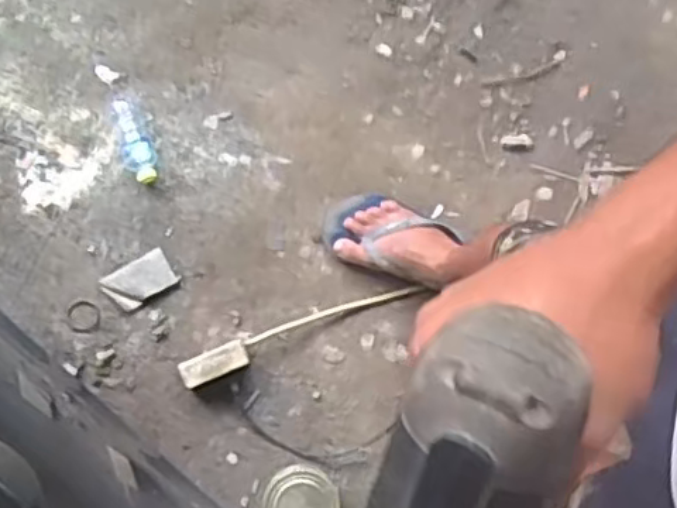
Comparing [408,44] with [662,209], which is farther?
[408,44]

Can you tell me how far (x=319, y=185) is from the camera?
136.9 centimetres

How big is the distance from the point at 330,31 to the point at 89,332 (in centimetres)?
65.1

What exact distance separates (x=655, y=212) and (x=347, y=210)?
39.81 inches

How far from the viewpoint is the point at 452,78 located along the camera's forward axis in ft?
4.872

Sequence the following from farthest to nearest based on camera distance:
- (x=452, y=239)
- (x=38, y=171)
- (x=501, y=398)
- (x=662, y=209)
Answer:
1. (x=38, y=171)
2. (x=452, y=239)
3. (x=662, y=209)
4. (x=501, y=398)

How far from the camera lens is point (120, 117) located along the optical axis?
4.556 feet

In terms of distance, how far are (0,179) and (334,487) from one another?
0.732m

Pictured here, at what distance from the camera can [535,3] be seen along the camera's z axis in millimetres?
1495

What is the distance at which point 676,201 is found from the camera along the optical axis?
0.328 metres

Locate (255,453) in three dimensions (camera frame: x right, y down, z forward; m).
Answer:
(-0.125, 0.303, 1.275)

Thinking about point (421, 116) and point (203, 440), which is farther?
point (421, 116)

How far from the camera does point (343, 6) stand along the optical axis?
4.846 feet

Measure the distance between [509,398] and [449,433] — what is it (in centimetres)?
2.2

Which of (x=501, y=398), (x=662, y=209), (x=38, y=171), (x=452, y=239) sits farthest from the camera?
(x=38, y=171)

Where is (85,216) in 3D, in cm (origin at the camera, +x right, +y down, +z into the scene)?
(-41.0, -6.1, 135.7)

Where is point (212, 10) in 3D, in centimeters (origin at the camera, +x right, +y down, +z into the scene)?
(-21.9, -42.1, 145.4)

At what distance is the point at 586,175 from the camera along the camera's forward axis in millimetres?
1391

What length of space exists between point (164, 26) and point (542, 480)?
1.310 m

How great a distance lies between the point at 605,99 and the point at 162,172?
0.747 m

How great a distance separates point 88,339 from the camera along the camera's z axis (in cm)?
131.3

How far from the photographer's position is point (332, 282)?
132.0 cm

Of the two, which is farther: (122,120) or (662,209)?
(122,120)
